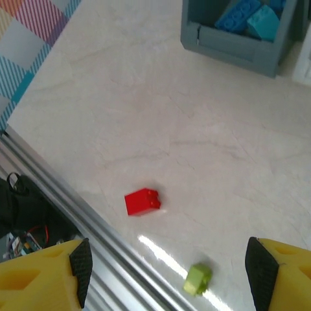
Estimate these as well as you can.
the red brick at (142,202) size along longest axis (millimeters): 52
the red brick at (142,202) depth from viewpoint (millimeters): 367
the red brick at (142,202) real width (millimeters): 34
